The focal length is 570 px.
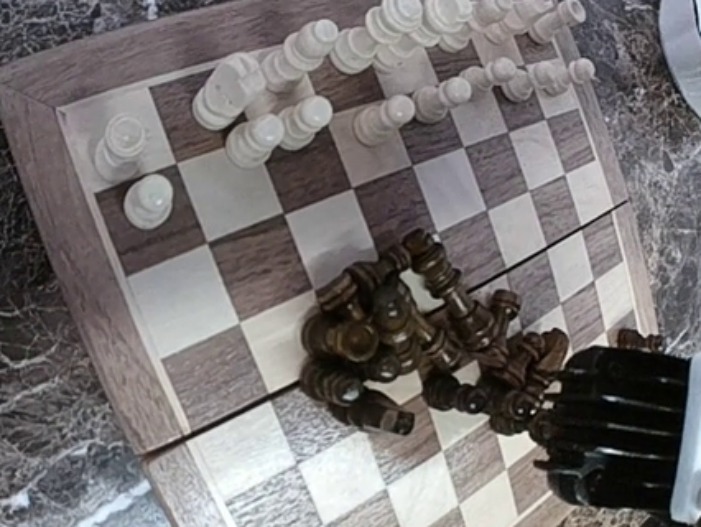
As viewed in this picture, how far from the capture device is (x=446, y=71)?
24.5cm

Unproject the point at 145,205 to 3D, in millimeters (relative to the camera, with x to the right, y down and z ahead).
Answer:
(-60, -18, 159)

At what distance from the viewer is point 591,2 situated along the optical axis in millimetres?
346

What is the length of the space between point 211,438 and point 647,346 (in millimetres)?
232

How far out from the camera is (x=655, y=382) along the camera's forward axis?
0.348 feet

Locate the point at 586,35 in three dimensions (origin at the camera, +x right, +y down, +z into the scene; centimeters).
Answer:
(16.1, -15.2, 33.8)

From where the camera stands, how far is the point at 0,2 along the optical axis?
0.18m

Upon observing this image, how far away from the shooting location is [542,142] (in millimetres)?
270

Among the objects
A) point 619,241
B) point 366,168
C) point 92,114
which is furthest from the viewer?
point 619,241

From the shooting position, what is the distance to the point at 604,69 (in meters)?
0.34

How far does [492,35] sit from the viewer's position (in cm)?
25.5

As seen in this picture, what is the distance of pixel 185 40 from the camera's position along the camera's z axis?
0.19m

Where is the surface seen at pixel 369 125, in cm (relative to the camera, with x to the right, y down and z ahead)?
(0.8, -5.3, 21.3)

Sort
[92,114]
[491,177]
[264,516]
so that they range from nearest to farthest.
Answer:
[92,114] → [264,516] → [491,177]

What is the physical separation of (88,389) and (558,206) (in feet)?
0.76

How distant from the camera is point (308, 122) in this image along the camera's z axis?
7.26 inches

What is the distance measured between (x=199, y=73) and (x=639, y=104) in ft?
1.04

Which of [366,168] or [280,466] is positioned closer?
[280,466]

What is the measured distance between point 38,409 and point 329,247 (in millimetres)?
126

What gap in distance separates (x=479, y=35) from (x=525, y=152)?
61mm

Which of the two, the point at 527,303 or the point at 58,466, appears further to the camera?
the point at 527,303

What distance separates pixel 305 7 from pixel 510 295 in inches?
5.80

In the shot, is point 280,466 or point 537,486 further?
point 537,486
